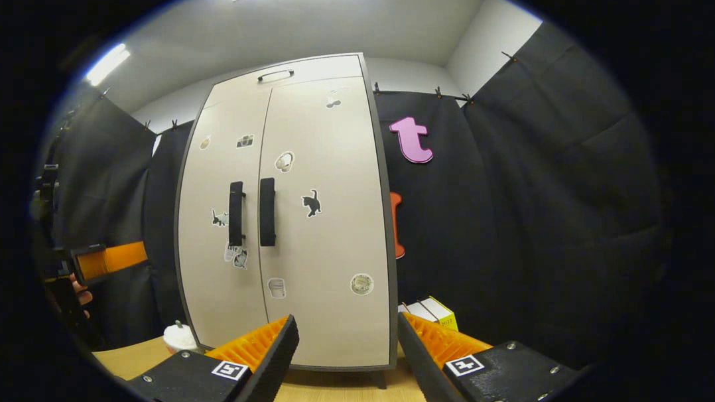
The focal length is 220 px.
Say which is more distant from the camera: the spot at pixel [259, 172] or the spot at pixel [459, 220].
=> The spot at pixel [459, 220]
Let me check the distance from the spot at pixel [459, 220] to the small box near [431, 312].
=> About 21.1 inches
Say the depth of the small box near [431, 312].
=> About 16.4 inches
How far from the camera would you say the spot at pixel [252, 350] is?
=> About 3.1 inches
Which one is closer to the lens, the spot at pixel [500, 178] or the spot at pixel [216, 331], in this image?
=> The spot at pixel [216, 331]
What is the depth value of the spot at pixel [381, 237]?
=> About 15.3 inches
The spot at pixel [500, 178] and the spot at pixel [205, 176]: distance?
=> About 43.6 inches
